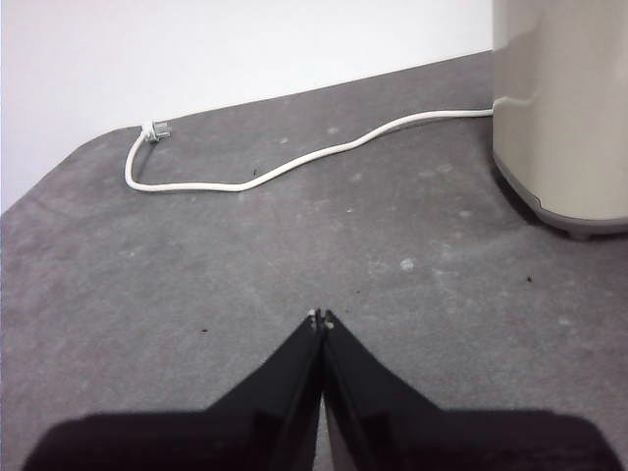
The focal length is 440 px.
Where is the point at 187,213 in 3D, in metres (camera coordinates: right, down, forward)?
(-0.137, -0.023, 0.459)

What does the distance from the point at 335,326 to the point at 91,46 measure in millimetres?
727

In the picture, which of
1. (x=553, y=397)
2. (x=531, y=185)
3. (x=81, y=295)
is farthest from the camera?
(x=81, y=295)

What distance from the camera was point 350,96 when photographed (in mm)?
656

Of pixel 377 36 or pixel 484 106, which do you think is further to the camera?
pixel 377 36

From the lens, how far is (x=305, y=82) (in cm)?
72.3

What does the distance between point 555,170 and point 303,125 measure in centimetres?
37.8

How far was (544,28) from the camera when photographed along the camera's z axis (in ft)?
0.809

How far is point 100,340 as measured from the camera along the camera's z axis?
1.066 feet

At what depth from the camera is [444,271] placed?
305 millimetres

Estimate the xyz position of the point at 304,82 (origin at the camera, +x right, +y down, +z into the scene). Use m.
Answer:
(-0.027, -0.248, 0.723)

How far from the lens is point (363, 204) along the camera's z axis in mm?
400

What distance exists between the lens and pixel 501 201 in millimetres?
357

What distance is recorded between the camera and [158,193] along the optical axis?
1.693 ft

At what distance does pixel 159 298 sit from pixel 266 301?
0.093 meters

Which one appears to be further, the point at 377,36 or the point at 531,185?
the point at 377,36

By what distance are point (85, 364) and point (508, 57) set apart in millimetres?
360
